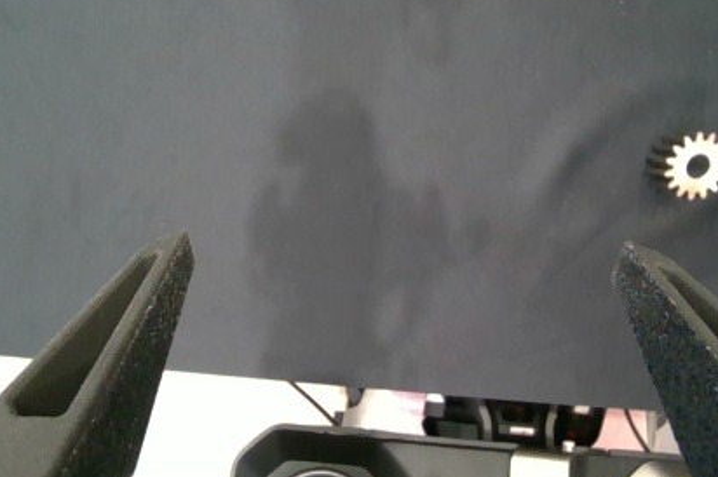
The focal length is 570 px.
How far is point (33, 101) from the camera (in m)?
0.353
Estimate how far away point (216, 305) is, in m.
0.395
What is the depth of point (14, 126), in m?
0.357
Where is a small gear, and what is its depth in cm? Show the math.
Pixel: (689, 161)
Edges: (690, 136), (690, 199)
Size in the image = 199 - 136 = 63 px
True size ~ 3.9 cm
Depth = focal length * true size / size in the image = 570 * 3.9 / 63 = 35.3 cm
